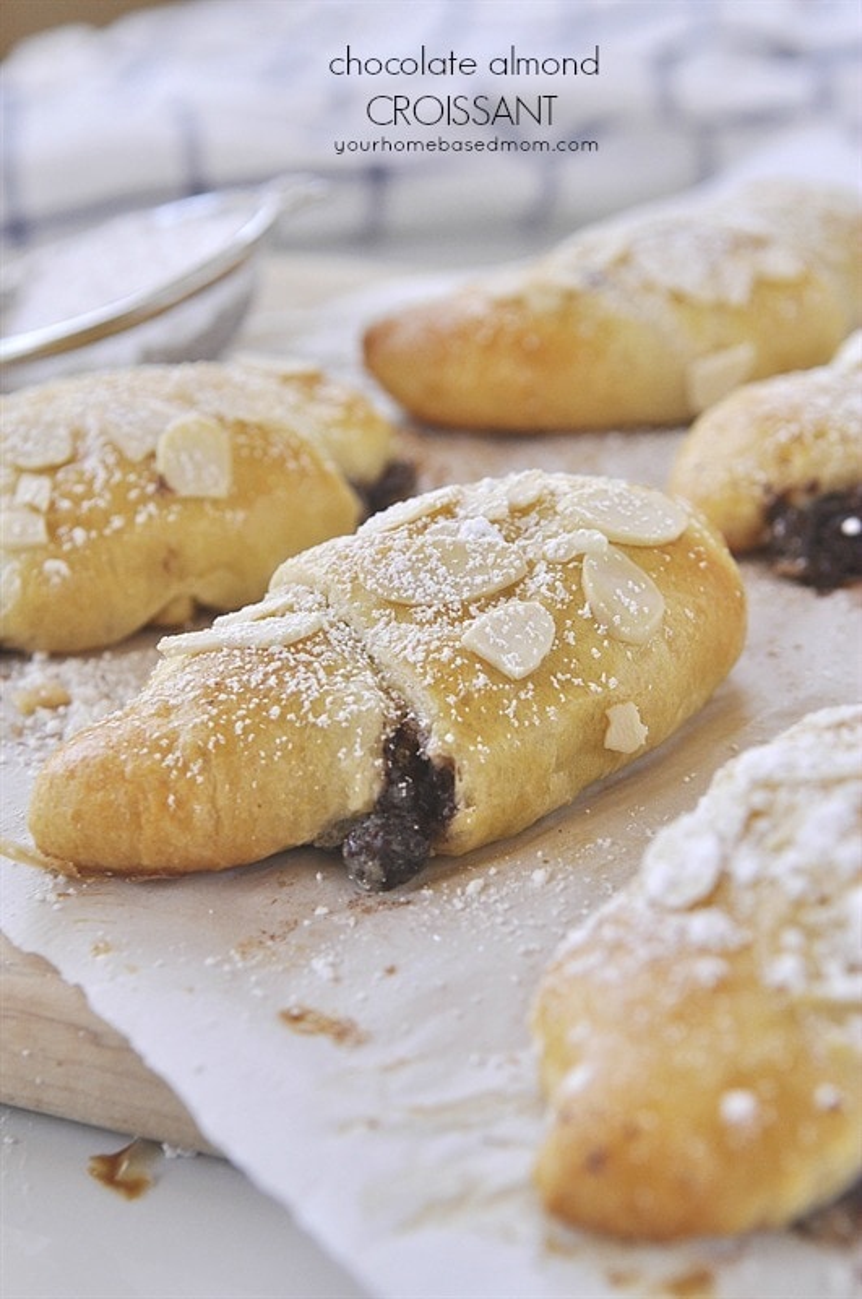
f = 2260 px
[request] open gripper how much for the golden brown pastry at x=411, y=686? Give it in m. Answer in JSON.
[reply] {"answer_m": 0.04}
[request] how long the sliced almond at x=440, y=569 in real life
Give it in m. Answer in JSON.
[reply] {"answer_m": 0.02}
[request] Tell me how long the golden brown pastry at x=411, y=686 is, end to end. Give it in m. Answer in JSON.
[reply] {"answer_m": 0.09}
